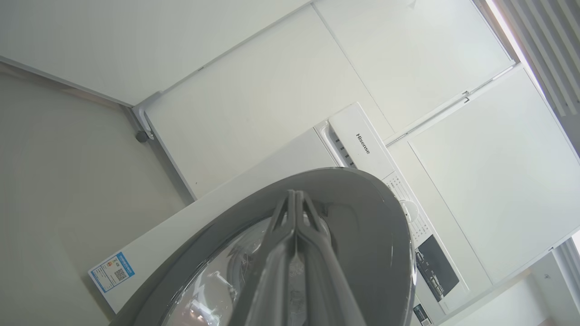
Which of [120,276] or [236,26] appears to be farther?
[236,26]

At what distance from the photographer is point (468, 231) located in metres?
0.877

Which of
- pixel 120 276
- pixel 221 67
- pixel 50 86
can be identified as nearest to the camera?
pixel 120 276

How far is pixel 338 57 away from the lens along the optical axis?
3.044ft

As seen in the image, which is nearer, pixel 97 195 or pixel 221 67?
pixel 97 195

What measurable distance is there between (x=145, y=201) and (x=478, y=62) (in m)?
1.400

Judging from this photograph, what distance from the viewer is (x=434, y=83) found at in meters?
0.885

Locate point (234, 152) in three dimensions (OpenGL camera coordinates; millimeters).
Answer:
(-241, 18, -968)

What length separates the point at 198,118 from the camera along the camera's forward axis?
98.4 cm

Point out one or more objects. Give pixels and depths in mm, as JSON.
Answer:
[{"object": "blue sticker", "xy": [112, 271], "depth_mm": 476}]

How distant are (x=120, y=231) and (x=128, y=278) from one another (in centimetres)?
22.5

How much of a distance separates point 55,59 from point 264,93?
67.8cm

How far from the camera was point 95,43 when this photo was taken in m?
0.645

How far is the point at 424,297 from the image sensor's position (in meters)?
0.521

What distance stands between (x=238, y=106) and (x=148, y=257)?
0.669 meters

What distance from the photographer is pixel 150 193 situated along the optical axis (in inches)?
33.06

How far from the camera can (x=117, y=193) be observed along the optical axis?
701mm

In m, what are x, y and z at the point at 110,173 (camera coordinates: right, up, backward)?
(-0.593, -0.055, -0.718)
